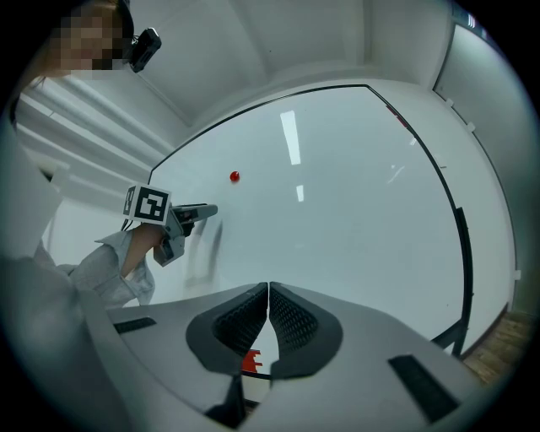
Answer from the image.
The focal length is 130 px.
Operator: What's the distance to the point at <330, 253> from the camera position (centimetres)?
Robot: 23.5
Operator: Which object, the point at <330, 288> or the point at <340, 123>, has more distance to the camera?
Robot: point at <340, 123>
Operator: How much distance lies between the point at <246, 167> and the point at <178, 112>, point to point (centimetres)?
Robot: 211.1
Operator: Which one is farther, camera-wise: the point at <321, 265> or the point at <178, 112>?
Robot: point at <178, 112>
